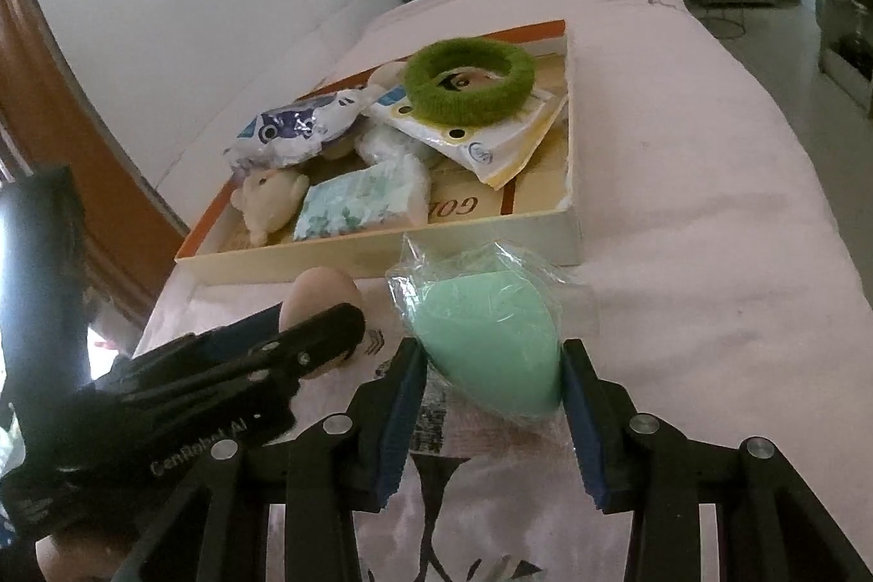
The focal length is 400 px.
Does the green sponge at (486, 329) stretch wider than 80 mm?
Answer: no
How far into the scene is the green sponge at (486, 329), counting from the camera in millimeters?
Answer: 106 mm
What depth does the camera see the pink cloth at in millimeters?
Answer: 127 mm
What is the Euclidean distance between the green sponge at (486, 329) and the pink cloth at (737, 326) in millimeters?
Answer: 97 mm
